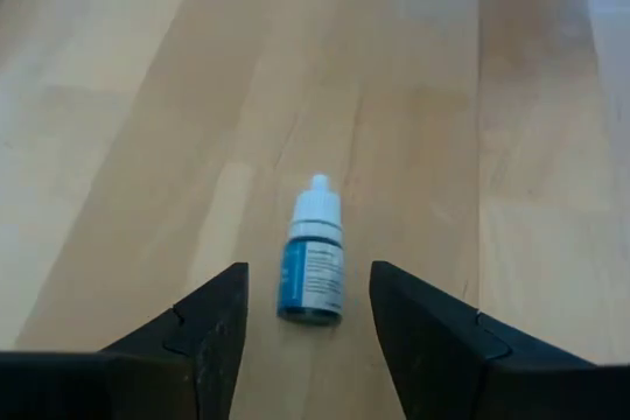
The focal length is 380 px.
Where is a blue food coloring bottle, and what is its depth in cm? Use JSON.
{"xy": [313, 263], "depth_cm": 11.7}
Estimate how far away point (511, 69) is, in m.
0.16
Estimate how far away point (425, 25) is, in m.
0.17
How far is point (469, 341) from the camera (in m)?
0.06
